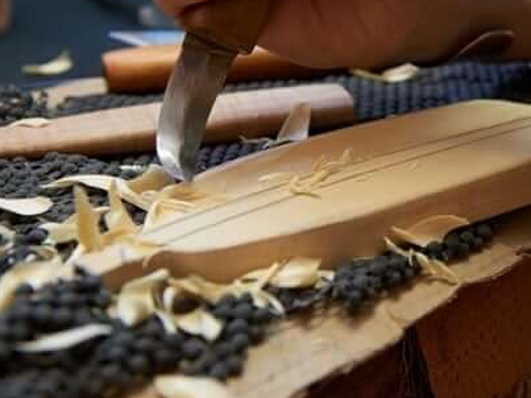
What distance separates the curled wood shaving near (65, 339) from the black studded mat near (145, 347), in centimeters?
2.7 cm
Estimate depth: the curled wood shaving near (65, 339). (Unit: centimeters)
49.0 cm
Guess how far the black studded mat near (145, 347) is from the lens. (Unit: centimeters)
49.9 cm
